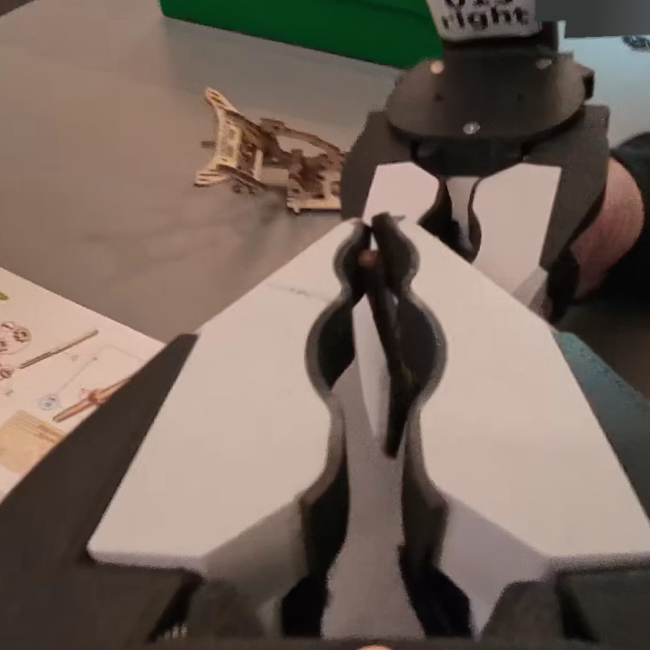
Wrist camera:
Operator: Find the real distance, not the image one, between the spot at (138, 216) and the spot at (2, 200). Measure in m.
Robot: roughly 0.076 metres
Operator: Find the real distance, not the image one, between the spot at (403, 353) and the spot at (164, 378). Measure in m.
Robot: roughly 0.044 metres
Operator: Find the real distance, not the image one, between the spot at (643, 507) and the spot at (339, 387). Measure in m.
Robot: roughly 0.223 metres
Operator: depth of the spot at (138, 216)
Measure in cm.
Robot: roughly 34.8 centimetres
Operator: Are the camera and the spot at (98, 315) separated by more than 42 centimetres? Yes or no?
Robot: no
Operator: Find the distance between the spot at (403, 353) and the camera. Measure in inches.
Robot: roughly 4.4 inches
